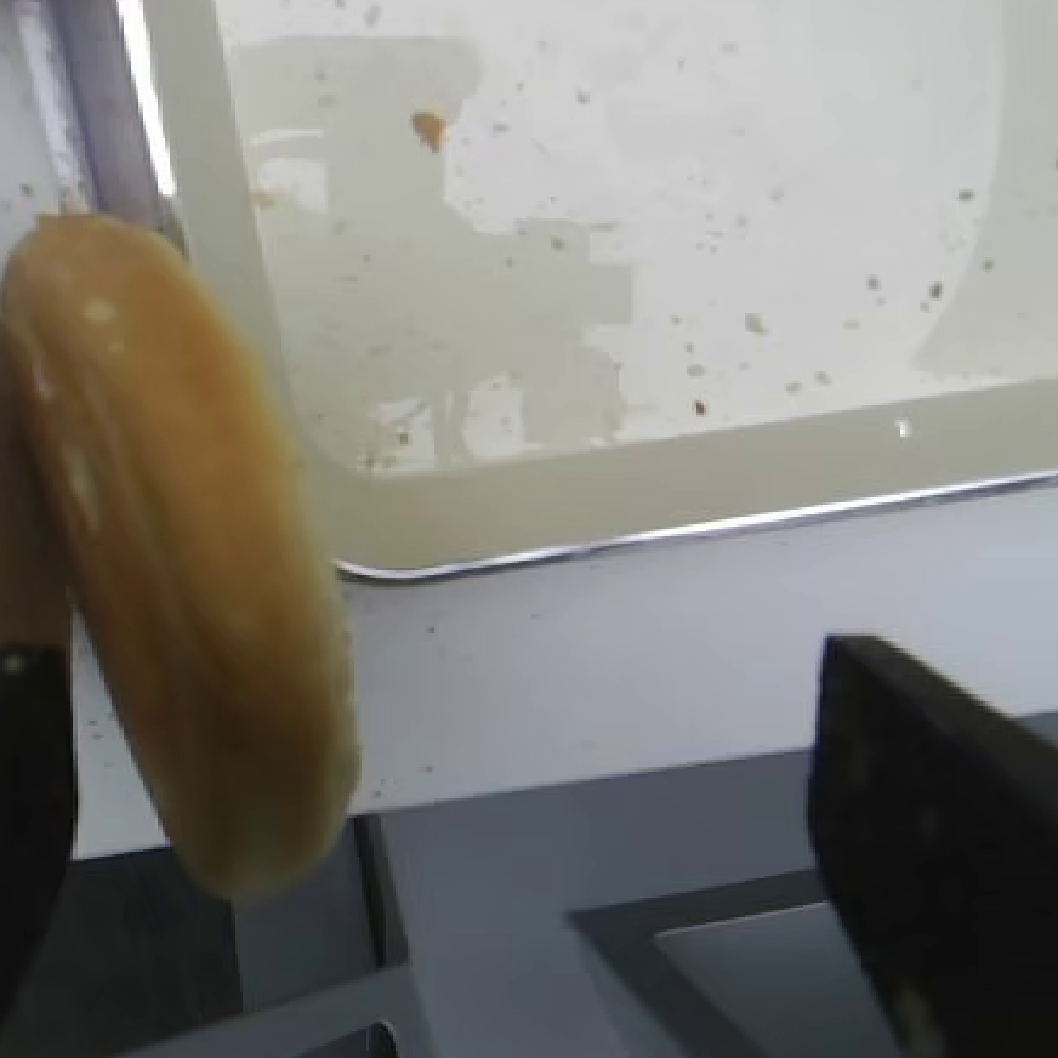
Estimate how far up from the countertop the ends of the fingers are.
103mm

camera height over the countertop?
211mm

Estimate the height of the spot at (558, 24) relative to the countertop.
0mm

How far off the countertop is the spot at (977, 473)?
23mm

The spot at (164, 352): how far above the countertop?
81mm

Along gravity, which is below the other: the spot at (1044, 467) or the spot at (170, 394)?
the spot at (1044, 467)

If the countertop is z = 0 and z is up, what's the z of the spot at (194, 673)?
91mm

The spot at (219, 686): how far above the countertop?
93mm

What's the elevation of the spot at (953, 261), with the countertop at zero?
0mm

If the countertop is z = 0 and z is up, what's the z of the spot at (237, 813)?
90mm

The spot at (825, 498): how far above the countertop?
24mm

